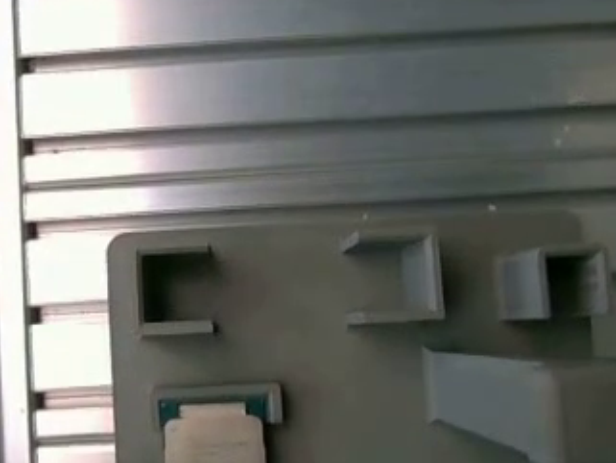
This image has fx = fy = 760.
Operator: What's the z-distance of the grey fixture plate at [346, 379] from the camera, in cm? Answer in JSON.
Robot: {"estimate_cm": 34.9}
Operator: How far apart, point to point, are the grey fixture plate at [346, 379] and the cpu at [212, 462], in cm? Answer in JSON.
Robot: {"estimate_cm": 7.2}
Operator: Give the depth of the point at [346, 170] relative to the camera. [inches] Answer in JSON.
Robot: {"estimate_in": 14.5}
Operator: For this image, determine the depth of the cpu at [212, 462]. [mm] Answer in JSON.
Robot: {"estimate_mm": 322}
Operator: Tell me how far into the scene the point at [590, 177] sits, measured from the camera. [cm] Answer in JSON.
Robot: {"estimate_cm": 38.1}
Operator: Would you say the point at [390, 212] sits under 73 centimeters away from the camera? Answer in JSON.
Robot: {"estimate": true}
